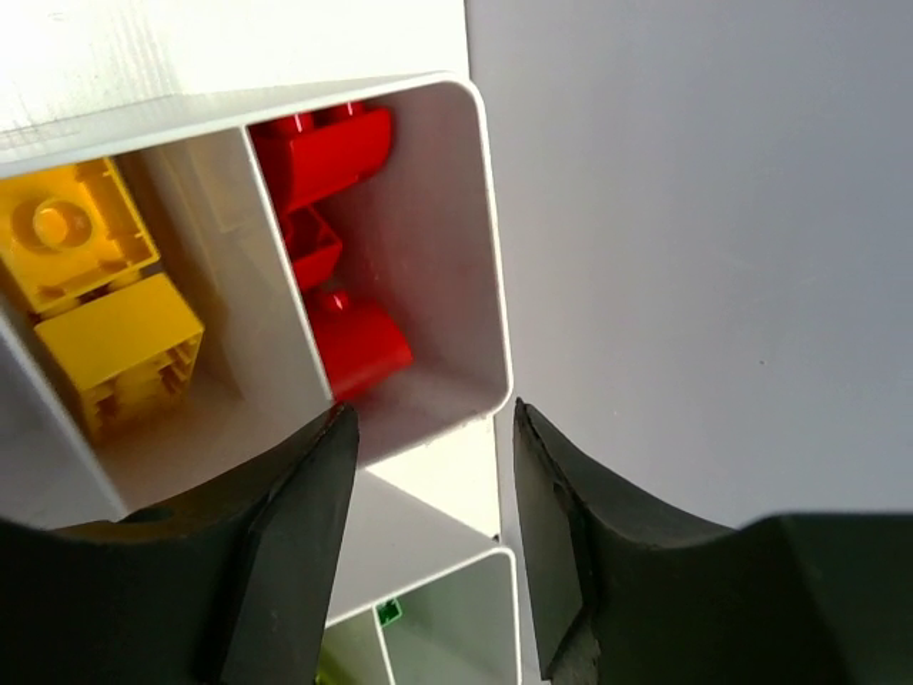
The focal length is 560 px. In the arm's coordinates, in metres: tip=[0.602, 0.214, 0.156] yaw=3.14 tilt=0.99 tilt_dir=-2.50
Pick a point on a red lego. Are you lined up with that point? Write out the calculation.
Red lego: pixel (363, 348)
Where the gripper would land if lowered straight down: (347, 379)
Offset right in the image ≈ 0.010 m
Offset up in the image ≈ 0.006 m
Image right, in the arm's axes = (cos(yaw), sin(yaw)) = (cos(3.14), sin(3.14)) = (-1.000, 0.002)
Image up, in the arm's axes = (-sin(yaw), cos(yaw)) = (-0.002, -1.000)
Move = offset right · image right + offset up · image up = 0.010 · (-1.000, 0.002) + 0.006 · (-0.002, -1.000) = (-0.010, -0.006) m
Target = tip + move = (0.602, 0.214) + (-0.010, -0.006) = (0.592, 0.208) m
Distance to move = √((-0.010)² + (-0.006)²) = 0.012 m
Lined up (within 0.02 m)? 0.012 < 0.02, so yes
